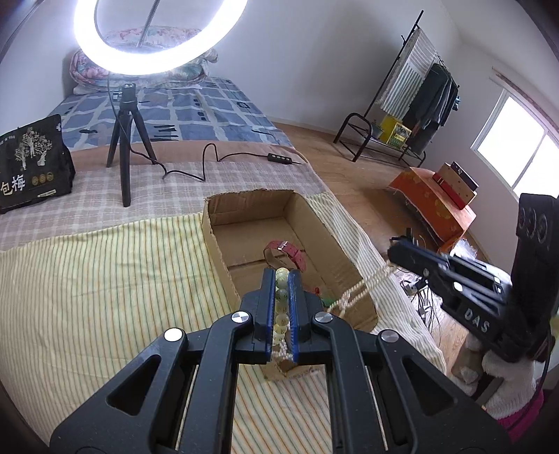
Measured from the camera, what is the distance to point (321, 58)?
4.576 ft

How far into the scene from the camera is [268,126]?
2.556 ft

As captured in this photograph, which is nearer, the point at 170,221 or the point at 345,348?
the point at 345,348

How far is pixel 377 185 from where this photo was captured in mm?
1603

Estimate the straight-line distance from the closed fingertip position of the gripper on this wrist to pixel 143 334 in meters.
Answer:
0.193

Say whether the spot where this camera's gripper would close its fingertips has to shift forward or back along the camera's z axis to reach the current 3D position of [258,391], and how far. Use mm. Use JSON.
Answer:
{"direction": "forward", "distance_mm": 60}

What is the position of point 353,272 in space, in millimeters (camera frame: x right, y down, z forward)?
(108, 76, 300)

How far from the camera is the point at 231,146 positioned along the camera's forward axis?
53.7cm

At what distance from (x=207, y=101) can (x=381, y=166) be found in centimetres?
185.1

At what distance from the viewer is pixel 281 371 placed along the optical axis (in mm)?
167

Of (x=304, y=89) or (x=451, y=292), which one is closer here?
(x=451, y=292)

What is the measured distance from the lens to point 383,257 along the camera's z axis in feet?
3.252

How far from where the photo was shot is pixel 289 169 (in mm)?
549

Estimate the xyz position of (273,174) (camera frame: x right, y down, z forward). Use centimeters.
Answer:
(-1.6, -11.2, 51.0)

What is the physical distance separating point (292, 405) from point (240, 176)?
16.83 inches

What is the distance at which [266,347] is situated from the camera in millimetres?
67

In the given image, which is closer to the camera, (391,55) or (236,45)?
(236,45)

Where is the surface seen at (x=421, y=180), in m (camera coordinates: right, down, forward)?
(1.044, -0.296, 1.332)

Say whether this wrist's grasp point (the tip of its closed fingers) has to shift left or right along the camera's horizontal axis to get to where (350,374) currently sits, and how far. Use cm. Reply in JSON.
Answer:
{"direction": "right", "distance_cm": 2.1}

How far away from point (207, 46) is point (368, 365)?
1.202 feet

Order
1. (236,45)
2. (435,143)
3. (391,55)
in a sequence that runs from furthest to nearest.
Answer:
1. (435,143)
2. (391,55)
3. (236,45)

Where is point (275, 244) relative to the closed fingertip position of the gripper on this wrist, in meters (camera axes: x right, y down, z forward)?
(-0.006, -0.002, 0.161)

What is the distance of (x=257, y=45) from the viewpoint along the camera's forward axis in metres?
1.158

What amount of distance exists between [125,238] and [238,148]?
0.377 m

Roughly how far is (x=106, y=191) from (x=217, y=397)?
1.329 ft

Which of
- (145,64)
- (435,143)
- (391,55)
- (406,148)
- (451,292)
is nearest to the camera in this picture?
(451,292)

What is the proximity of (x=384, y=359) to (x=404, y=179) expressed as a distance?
5.600ft
